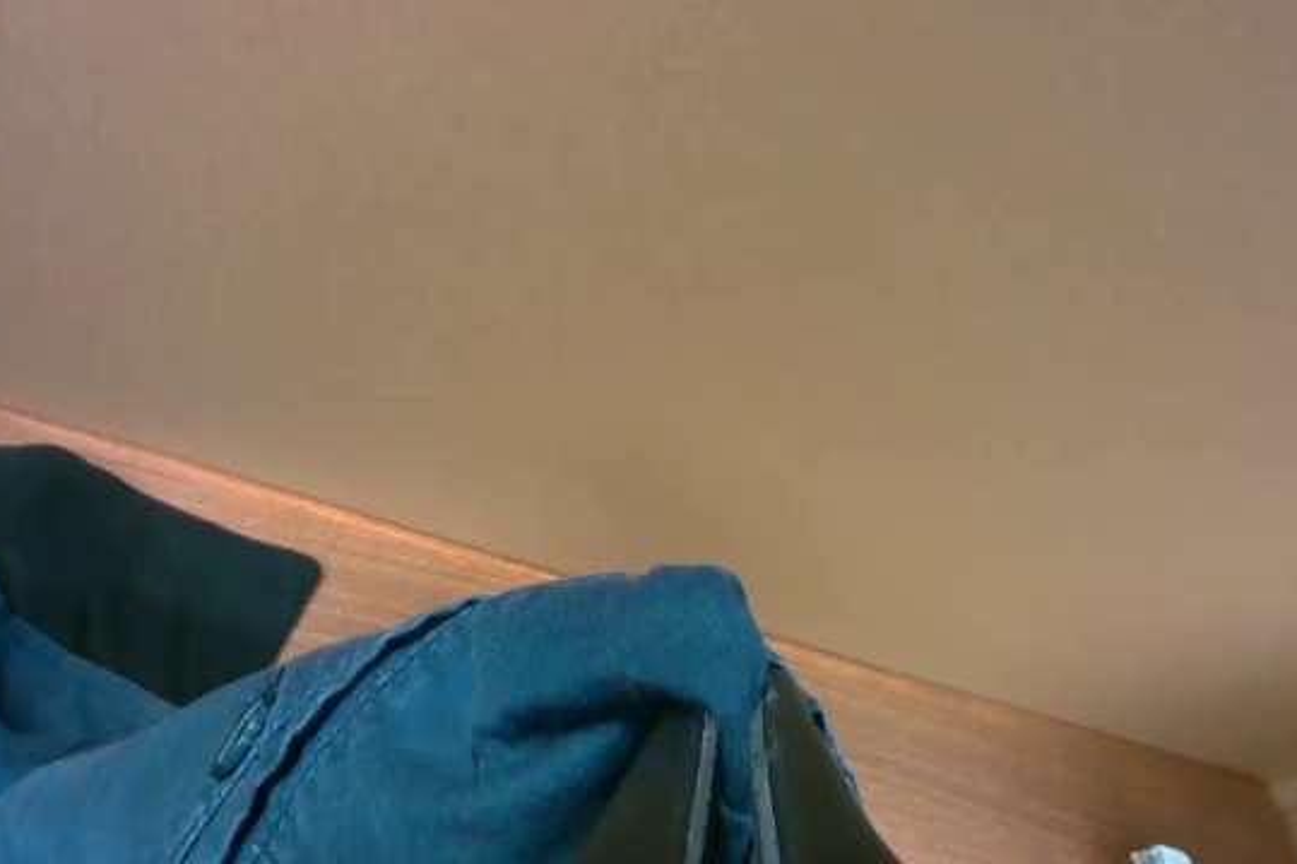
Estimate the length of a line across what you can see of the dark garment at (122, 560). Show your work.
True span ~ 11.5 cm
Opposite edges: (81, 657), (150, 498)
Span in the image = sqrt((150 - 81)**2 + (657 - 498)**2) = 173 px
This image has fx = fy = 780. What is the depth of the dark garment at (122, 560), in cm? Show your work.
Distance = focal length * true span / span in the image = 780 * 11.5 / 173 = 51.8 cm
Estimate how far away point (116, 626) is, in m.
0.476
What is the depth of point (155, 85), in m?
0.363
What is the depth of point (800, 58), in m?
0.345
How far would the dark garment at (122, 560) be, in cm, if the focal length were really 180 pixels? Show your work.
Distance = focal length * true span / span in the image = 180 * 11.5 / 173 = 12.0 cm
